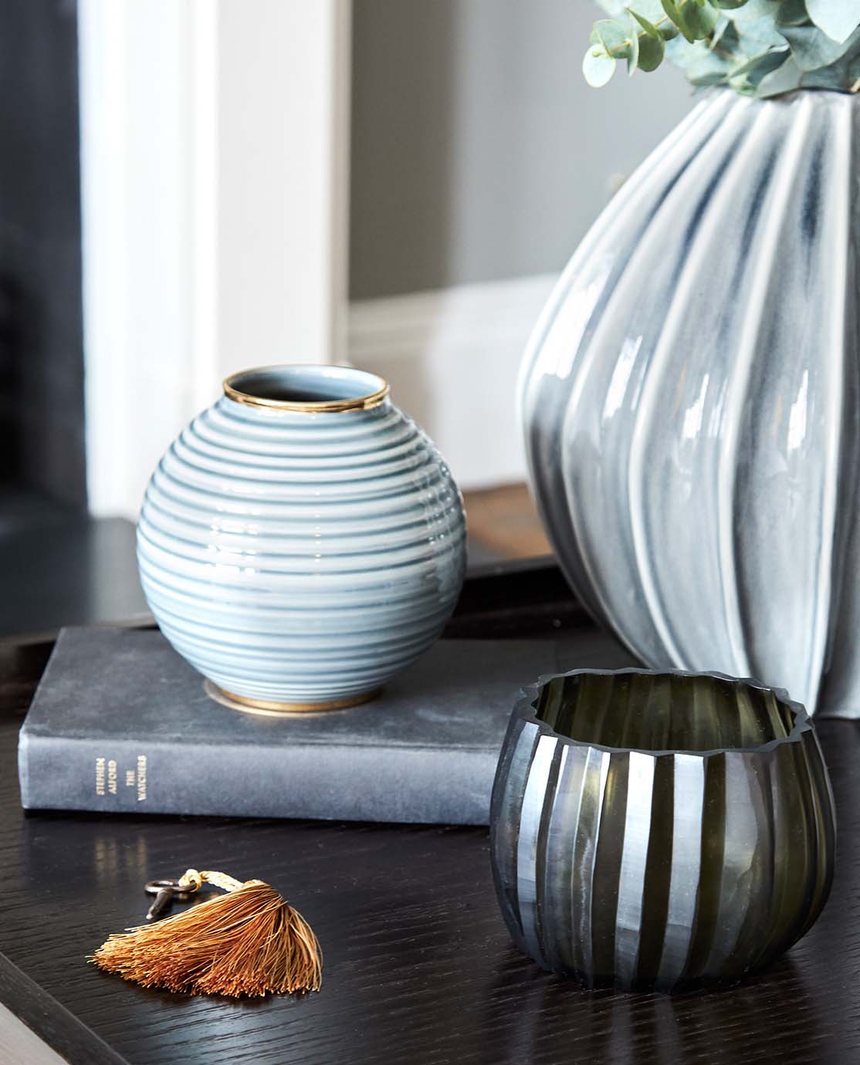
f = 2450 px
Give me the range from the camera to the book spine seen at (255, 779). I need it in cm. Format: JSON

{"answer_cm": 113}

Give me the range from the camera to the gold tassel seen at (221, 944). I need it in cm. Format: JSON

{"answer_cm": 101}

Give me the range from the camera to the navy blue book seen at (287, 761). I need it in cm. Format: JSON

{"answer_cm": 113}

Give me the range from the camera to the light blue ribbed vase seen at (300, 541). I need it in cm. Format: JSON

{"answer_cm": 113}

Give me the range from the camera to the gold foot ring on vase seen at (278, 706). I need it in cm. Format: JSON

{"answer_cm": 117}

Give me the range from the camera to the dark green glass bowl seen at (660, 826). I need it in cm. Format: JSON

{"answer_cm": 97}

